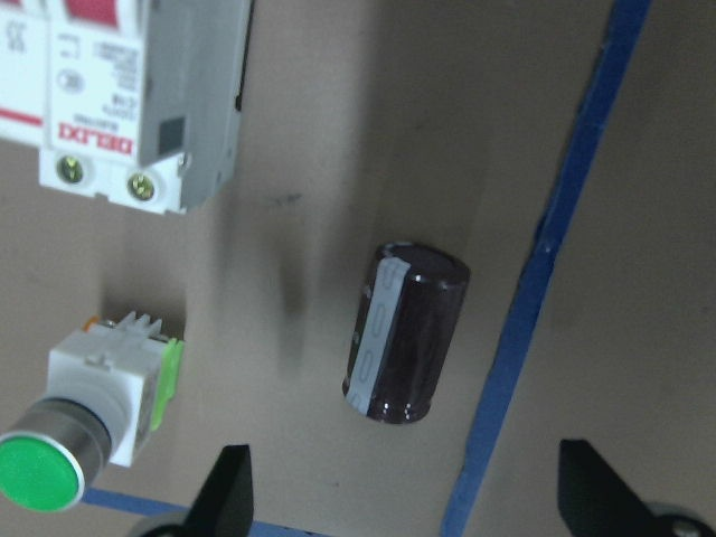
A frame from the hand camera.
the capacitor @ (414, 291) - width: 2.9 cm
